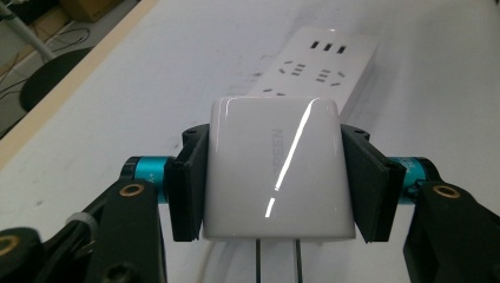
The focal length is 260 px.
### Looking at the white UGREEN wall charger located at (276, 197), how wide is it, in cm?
5 cm

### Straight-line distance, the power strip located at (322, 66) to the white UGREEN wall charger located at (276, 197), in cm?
19 cm

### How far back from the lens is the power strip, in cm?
24 cm

